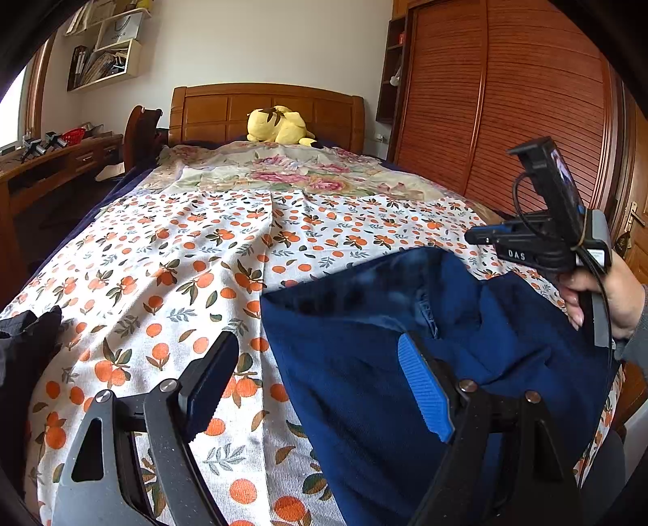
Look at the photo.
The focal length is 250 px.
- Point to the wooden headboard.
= (211, 109)
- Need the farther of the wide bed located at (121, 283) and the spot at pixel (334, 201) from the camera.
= spot at pixel (334, 201)
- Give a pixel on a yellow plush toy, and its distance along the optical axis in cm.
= (280, 125), 134.3 centimetres
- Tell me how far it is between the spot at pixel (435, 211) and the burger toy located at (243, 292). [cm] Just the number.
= Not visible
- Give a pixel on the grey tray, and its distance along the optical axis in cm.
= No grey tray visible
